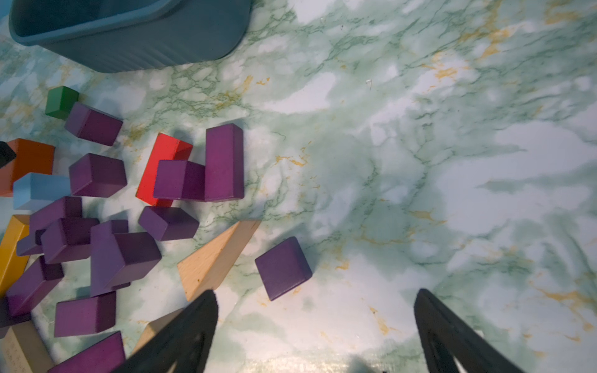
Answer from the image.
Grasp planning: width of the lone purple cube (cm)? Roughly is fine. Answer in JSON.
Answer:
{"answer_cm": 3}
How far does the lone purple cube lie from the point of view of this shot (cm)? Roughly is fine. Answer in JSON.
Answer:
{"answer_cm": 14}
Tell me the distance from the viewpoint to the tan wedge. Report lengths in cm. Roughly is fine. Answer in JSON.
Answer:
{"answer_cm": 14}
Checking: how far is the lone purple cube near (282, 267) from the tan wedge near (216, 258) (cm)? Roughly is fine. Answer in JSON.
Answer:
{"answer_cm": 5}
